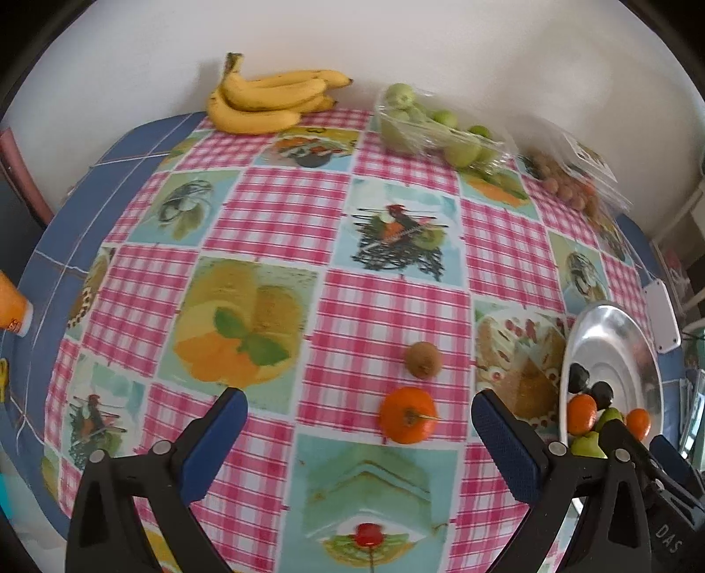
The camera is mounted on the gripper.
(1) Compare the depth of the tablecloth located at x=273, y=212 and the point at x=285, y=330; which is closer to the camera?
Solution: point at x=285, y=330
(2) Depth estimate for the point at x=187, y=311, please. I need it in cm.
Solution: 19.5
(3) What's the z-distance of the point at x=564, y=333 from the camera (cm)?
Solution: 21.5
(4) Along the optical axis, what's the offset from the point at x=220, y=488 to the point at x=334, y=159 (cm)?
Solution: 14.3
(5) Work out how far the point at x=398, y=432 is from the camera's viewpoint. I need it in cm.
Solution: 14.9
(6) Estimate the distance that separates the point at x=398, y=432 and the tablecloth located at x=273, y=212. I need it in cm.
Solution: 22.1
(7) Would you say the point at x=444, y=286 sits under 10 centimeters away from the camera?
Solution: no
